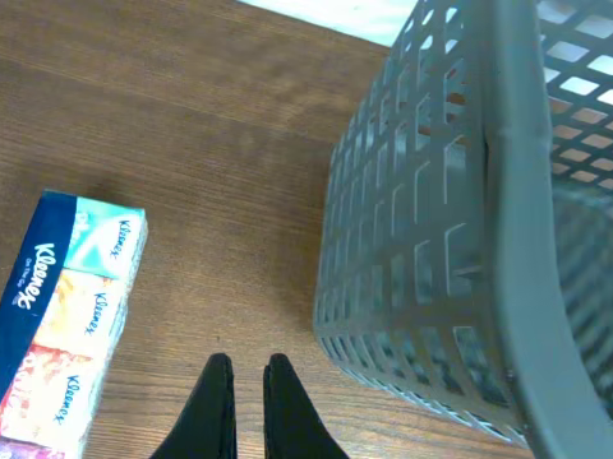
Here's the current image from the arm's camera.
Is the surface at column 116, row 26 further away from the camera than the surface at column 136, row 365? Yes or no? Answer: Yes
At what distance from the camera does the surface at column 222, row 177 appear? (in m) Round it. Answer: 0.38 meters
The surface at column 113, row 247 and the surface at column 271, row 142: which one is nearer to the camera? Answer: The surface at column 113, row 247
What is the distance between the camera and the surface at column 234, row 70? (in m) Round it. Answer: 0.42 meters
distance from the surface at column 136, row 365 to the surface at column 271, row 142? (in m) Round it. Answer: 0.24 meters
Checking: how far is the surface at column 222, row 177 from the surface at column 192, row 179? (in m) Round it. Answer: 0.03 meters
